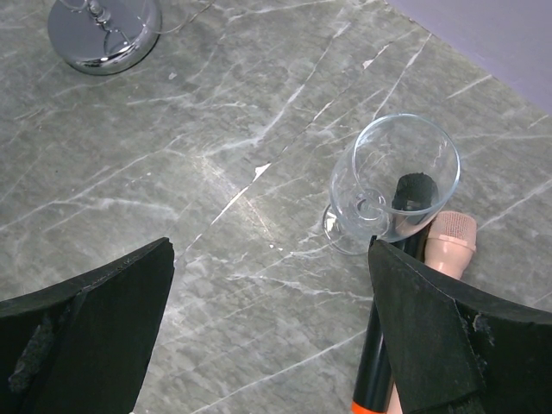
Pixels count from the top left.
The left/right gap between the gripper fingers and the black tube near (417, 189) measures 142mm to the right.
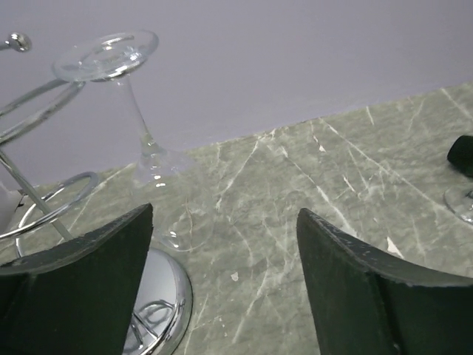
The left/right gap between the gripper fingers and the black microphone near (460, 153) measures 291mm to the right.
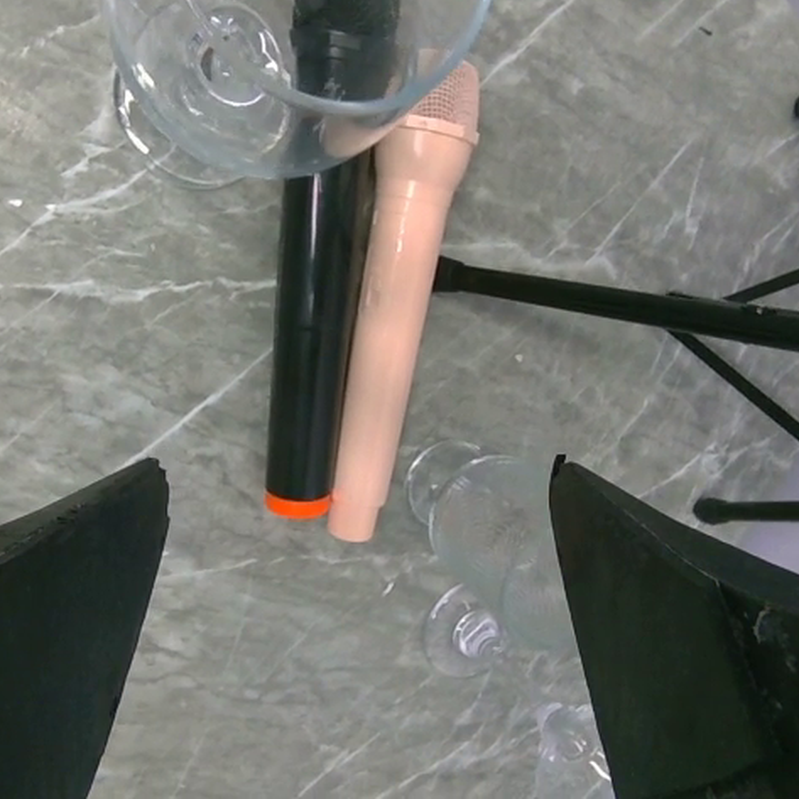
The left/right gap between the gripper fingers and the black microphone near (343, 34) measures 11mm to the left.
